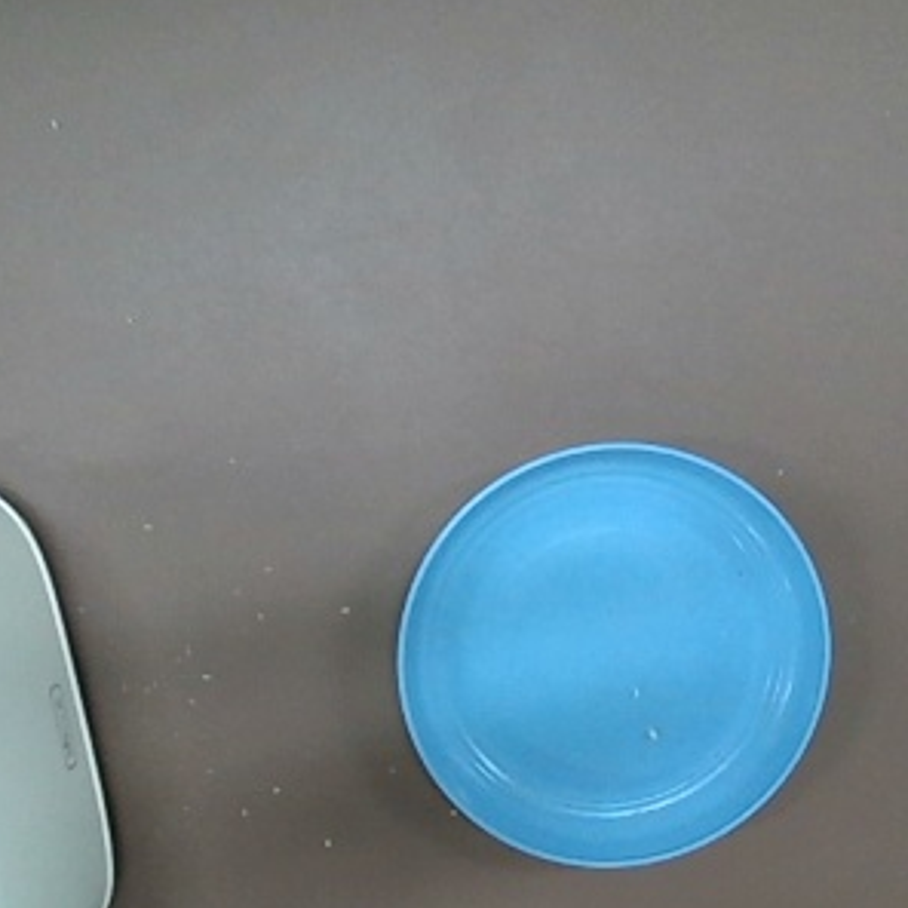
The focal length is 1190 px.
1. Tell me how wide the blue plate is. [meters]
0.199 metres
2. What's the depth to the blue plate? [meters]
0.557 metres
